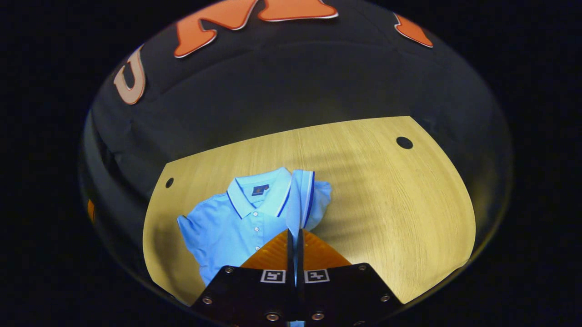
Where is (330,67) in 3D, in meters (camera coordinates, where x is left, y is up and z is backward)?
(-0.088, 0.256, -0.250)

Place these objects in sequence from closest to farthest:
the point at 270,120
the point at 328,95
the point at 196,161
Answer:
the point at 328,95, the point at 270,120, the point at 196,161

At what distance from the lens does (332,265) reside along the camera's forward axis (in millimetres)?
74

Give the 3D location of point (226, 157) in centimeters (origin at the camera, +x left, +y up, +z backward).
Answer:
(20.8, 3.4, -43.0)

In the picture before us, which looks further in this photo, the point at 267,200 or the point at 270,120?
the point at 270,120

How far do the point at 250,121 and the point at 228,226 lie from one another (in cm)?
32.2

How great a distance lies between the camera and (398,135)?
0.331m

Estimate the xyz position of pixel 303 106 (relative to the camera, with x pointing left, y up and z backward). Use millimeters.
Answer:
(-30, 186, -363)

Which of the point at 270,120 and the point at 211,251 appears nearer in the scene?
the point at 211,251

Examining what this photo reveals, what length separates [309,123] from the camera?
424 mm

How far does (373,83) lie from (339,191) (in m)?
0.325

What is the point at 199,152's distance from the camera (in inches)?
19.33

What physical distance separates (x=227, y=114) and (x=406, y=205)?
0.498 meters

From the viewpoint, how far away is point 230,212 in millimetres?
293

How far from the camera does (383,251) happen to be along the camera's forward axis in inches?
6.69

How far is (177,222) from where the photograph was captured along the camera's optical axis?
30.1cm

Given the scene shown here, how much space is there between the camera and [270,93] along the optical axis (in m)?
0.315

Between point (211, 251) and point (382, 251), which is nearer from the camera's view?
point (382, 251)

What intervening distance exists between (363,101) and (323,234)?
1.294ft

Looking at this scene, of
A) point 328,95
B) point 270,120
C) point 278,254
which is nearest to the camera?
point 278,254

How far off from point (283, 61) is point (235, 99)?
161 mm

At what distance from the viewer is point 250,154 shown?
412 millimetres

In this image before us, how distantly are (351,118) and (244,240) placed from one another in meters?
0.466
